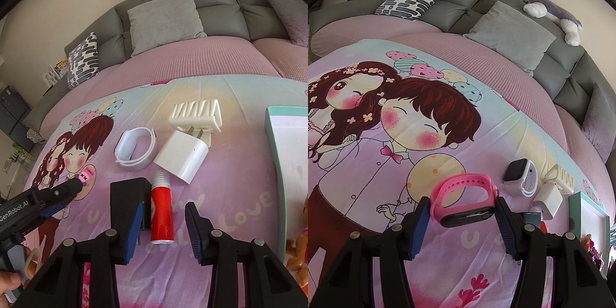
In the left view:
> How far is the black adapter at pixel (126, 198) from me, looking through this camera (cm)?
About 13.4 cm.
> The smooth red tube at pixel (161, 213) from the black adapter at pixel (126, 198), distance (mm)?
Straight line: 38 mm.
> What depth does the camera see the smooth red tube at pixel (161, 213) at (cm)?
Roughly 11.9 cm.
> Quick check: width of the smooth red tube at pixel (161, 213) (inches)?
That'd be about 0.7 in.
